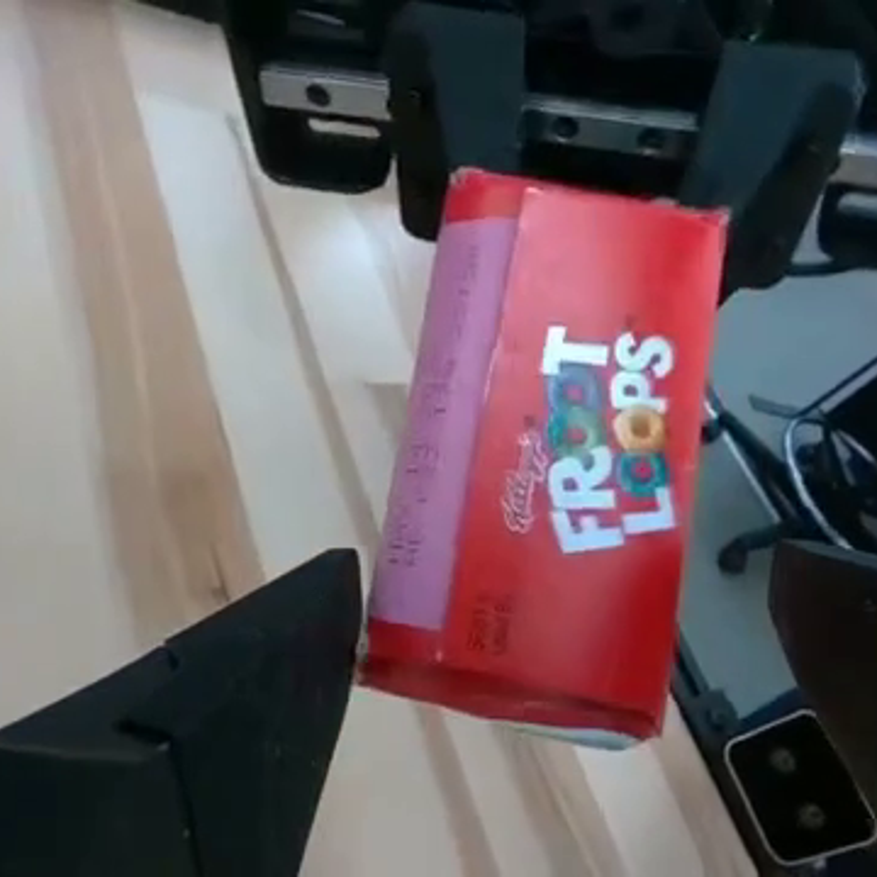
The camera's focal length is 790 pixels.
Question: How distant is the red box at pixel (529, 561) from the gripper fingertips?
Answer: 0.5 inches

